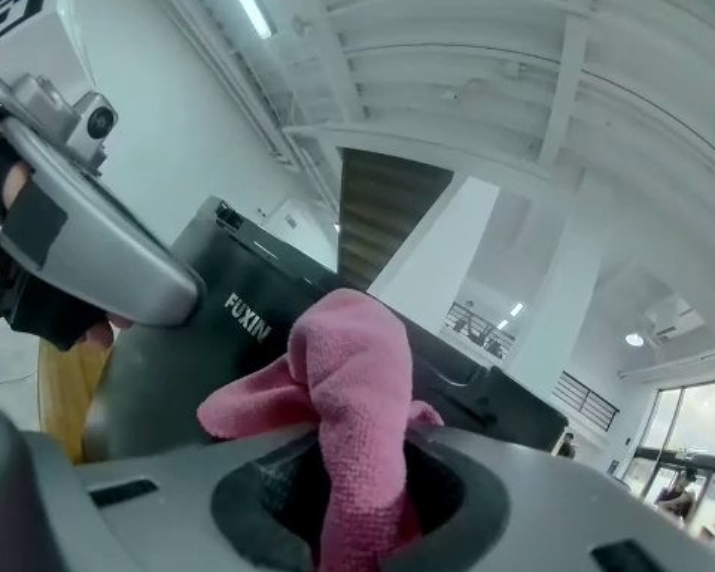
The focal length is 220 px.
From where the picture was taken, the spot at pixel (437,209) is about 1.55 m away.
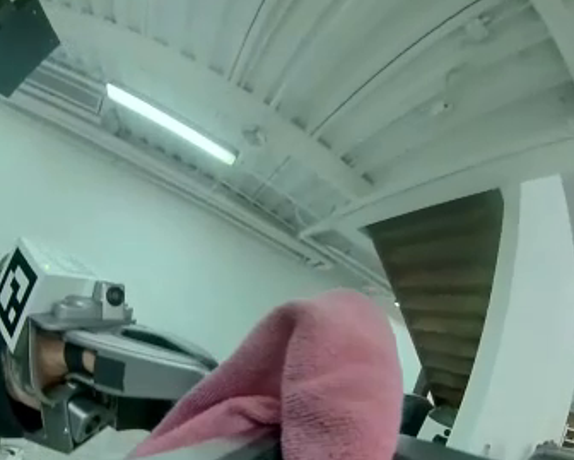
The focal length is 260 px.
From where the picture was taken, the spot at pixel (258,236) is about 3.41 m away.
